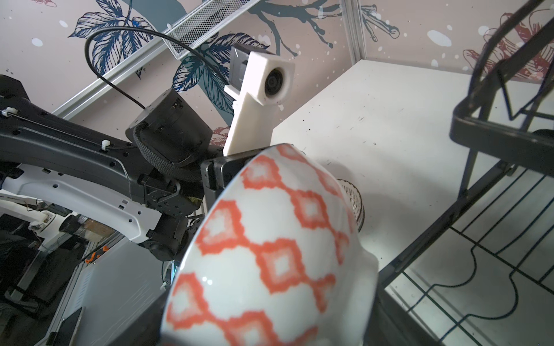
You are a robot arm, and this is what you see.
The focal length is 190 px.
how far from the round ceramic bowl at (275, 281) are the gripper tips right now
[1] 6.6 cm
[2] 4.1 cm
[2]

